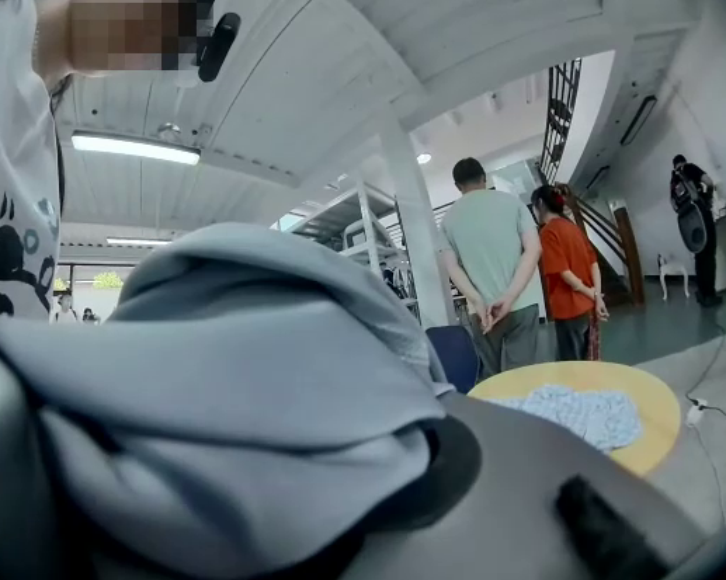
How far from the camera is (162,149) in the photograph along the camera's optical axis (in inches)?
42.54

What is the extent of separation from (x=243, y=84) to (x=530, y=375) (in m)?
2.491

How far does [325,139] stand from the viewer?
79.66 inches

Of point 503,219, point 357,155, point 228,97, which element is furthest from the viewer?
point 357,155

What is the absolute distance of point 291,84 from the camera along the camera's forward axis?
48.45 inches

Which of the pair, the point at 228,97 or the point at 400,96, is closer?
the point at 228,97

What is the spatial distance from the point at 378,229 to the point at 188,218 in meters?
3.525

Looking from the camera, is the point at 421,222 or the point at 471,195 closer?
the point at 471,195

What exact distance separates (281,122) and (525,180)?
285.81 inches

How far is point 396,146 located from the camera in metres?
1.663

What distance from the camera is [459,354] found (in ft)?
4.070

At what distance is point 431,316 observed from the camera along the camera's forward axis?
1.601m

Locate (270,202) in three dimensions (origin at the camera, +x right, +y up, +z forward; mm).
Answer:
(-1481, 1388, 3031)

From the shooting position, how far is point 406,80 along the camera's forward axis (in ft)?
4.124

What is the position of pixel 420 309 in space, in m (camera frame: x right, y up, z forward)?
(0.453, -0.157, 1.660)

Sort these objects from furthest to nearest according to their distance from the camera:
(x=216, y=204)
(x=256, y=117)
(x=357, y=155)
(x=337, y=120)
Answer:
(x=216, y=204), (x=357, y=155), (x=337, y=120), (x=256, y=117)

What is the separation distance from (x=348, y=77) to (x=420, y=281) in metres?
1.826

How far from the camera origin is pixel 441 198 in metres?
6.271

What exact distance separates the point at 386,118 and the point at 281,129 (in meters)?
1.077

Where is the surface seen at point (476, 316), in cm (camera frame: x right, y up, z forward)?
(64.0, -15.7, 113.6)

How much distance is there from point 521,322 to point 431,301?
2.332 ft

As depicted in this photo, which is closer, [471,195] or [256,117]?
[471,195]

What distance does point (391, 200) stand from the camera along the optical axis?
174.6cm
